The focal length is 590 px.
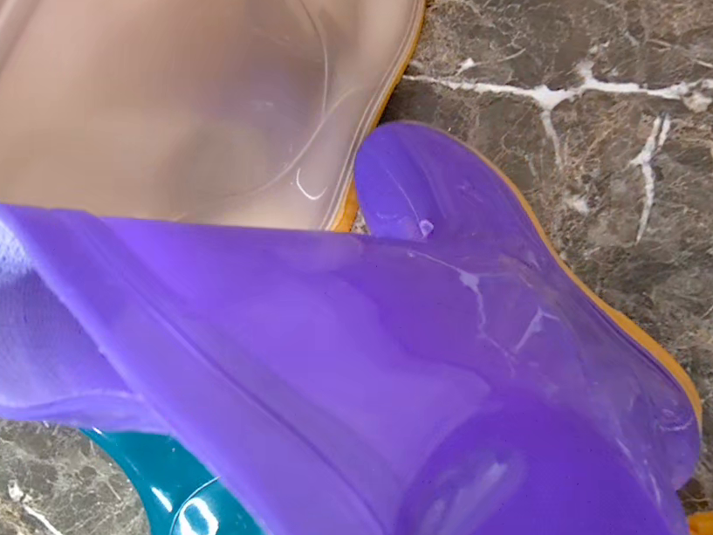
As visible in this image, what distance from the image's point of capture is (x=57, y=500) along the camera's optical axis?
18.26 inches

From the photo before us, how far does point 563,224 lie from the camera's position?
0.348 metres

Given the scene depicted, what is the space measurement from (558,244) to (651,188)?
6.0 centimetres

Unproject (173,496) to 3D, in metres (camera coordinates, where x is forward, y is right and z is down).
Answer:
(0.358, -0.108, 0.127)

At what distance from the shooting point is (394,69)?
38.0 centimetres

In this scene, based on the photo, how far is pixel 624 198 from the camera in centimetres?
33.8

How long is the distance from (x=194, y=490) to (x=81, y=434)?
0.518 feet

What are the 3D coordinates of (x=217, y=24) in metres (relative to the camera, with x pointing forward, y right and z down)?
(0.222, -0.051, -0.085)

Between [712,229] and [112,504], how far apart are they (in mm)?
439

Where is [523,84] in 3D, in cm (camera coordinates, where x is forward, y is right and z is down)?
(36.7, 10.7, -10.9)

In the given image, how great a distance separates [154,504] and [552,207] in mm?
295

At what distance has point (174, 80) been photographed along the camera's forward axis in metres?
0.215

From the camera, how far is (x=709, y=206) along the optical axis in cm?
32.0

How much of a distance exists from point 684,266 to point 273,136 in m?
0.237

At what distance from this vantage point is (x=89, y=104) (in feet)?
0.628

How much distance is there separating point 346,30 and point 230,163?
0.125 meters

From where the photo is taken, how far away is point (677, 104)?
1.090 ft

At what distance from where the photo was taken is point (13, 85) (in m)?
0.167
